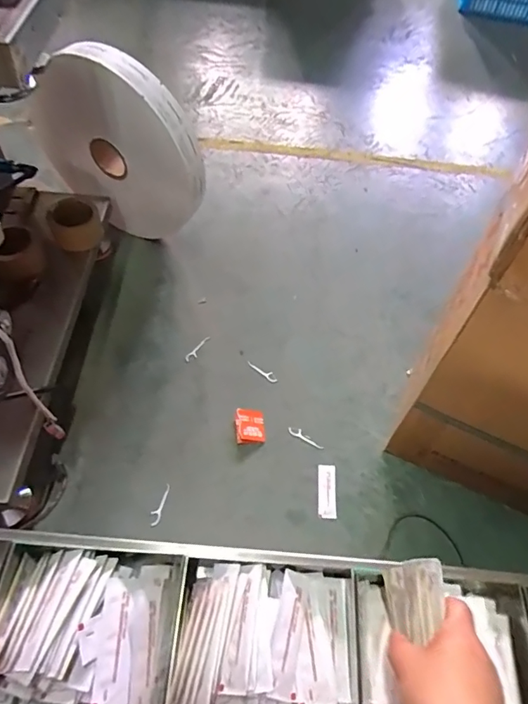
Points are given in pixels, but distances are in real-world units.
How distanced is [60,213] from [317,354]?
634 millimetres

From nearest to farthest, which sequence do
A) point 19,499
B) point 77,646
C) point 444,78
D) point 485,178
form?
point 77,646, point 19,499, point 485,178, point 444,78

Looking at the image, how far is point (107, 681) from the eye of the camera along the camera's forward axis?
1.294 ft

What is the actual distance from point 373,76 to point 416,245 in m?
1.087

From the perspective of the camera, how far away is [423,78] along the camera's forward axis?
209.9cm

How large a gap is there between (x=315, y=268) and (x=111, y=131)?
21.80 inches

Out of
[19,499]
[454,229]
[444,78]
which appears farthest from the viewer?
[444,78]

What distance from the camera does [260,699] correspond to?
0.390 metres

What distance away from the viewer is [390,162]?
154.2 centimetres

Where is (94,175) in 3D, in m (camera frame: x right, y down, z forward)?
(-0.405, -0.423, 1.157)

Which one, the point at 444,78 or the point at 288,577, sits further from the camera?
the point at 444,78

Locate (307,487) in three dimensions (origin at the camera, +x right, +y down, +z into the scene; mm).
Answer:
(77, 243, 867)

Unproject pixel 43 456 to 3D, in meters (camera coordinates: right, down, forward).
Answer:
(-0.394, 0.186, 0.868)

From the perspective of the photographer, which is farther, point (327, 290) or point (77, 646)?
point (327, 290)

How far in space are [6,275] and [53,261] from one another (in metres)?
0.090

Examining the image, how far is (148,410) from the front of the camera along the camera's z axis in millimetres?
934

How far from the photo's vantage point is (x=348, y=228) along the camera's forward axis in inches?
52.25

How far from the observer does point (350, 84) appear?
2.009 m

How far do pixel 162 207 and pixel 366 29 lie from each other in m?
1.702

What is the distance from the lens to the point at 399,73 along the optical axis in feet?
6.674

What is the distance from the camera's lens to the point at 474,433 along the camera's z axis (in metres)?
0.752

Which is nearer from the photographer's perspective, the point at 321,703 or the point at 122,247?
the point at 321,703

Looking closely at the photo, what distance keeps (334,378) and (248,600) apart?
645mm
